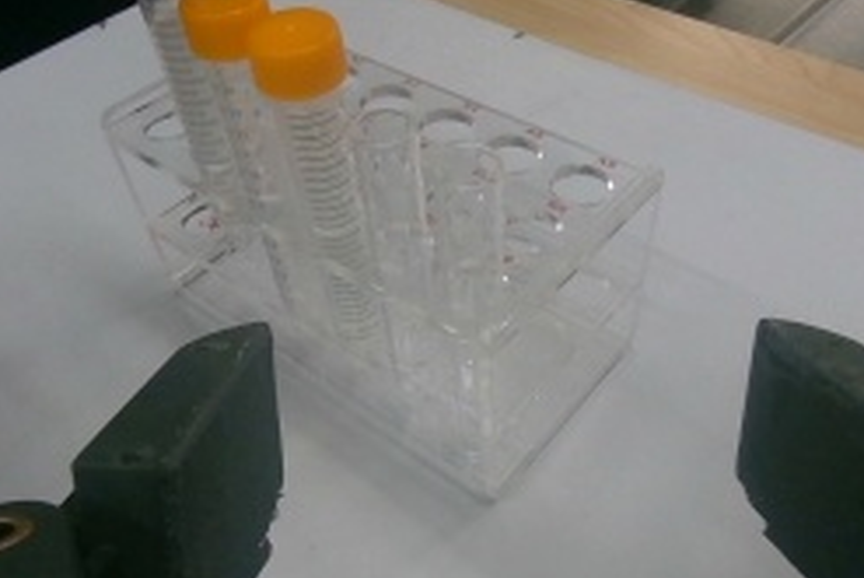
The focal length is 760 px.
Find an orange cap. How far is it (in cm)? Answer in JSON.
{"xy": [295, 43], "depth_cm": 16.2}
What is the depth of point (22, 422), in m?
0.254
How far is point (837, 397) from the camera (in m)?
0.081
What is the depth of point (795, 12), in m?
1.795
